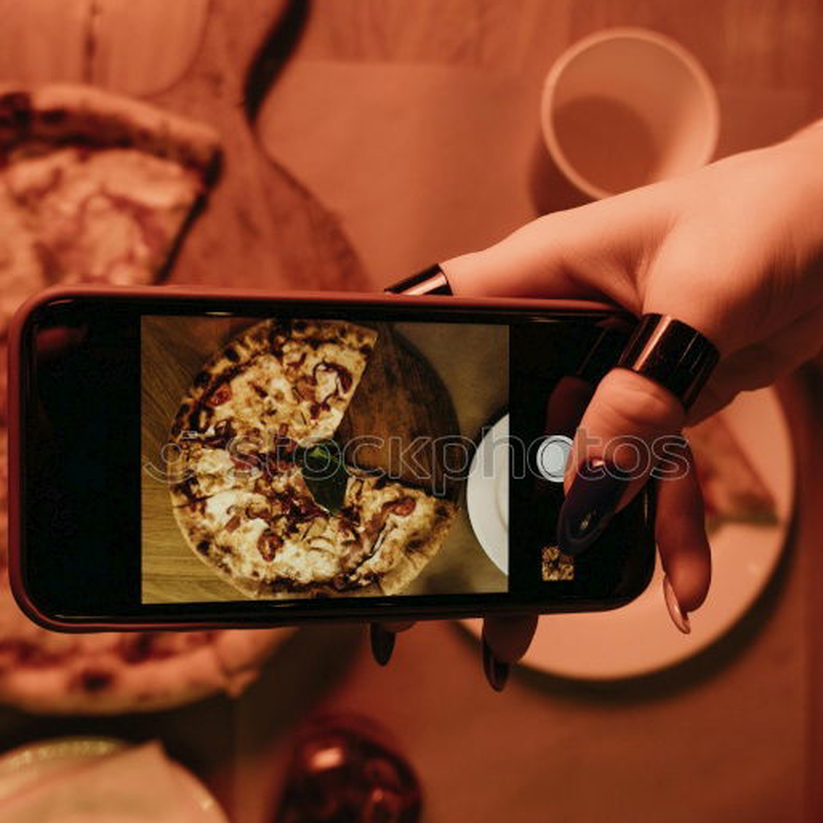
Give me the range from the camera to the white plate at x=730, y=574. Use millimeters.
The white plate at x=730, y=574 sits about 527 millimeters away.
